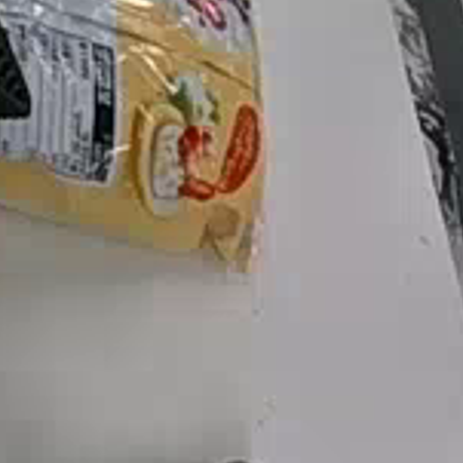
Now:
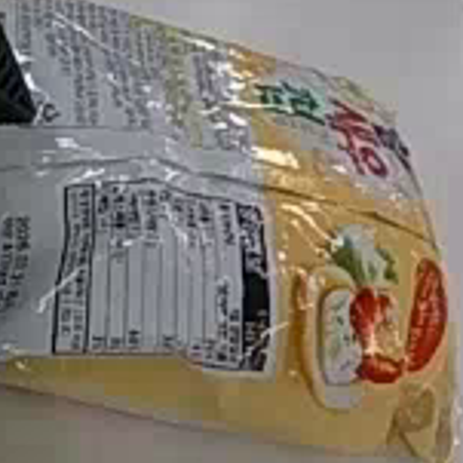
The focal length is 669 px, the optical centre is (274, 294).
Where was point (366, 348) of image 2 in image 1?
[187, 172]
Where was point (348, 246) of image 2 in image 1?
[183, 89]
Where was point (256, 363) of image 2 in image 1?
[100, 175]
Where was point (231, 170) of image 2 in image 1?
[90, 12]
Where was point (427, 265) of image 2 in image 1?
[247, 110]
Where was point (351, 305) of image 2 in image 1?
[179, 137]
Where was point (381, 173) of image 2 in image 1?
[220, 26]
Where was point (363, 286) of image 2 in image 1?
[191, 124]
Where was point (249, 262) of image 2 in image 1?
[101, 94]
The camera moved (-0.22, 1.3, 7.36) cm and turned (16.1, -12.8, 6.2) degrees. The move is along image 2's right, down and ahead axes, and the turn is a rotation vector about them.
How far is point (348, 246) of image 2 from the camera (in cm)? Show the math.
In image 1: (183, 89)
Lens distortion: small
With the camera's turn undone = (183, 89) rotated by (-16.1, 12.8, -6.2) degrees = (324, 287)
Disparity in y = 287 - 246 = 41 px
Pixels from centre = 287 - 294 = -7 px
Depth = (focal length * move down - pixels from centre * move ahead) / disparity = (669 * 1.3 - (-7) * 7.36) / 41 = (869.7 - (-51.52)) / 41 = 921.22 / 41 = 22.5 cm
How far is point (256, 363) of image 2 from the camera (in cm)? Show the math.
In image 1: (100, 175)
Lens distortion: small
With the camera's turn undone = (100, 175) rotated by (-16.1, 12.8, -6.2) degrees = (253, 376)
Disparity in y = 376 - 363 = 13 px
Pixels from centre = 376 - 294 = 82 px
Depth = (focal length * move down - pixels from centre * move ahead) / disparity = (669 * 1.3 - 82 * 7.36) / 13 = (869.7 - 603.52) / 13 = 266.18 / 13 = 20.5 cm
